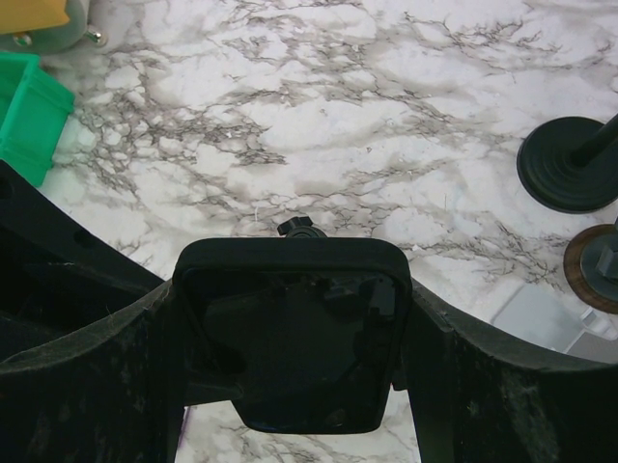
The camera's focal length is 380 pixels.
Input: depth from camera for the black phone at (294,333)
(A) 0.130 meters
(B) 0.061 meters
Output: A
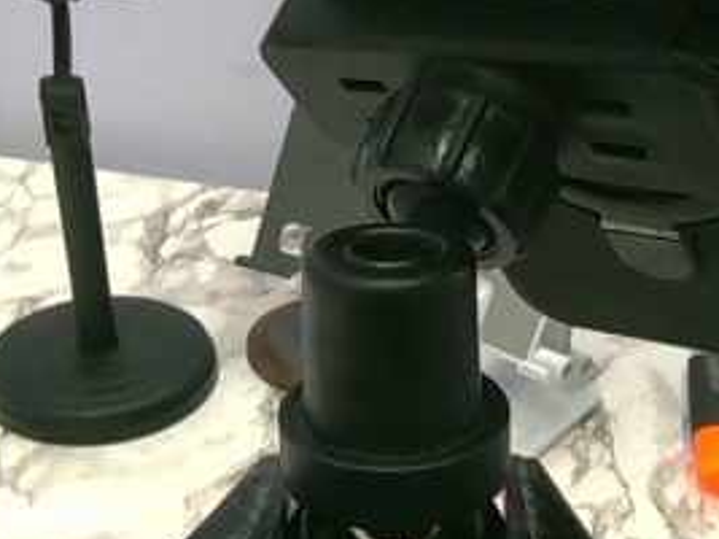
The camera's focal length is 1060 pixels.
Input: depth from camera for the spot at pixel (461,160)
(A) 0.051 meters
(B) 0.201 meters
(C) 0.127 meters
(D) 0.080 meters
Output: C
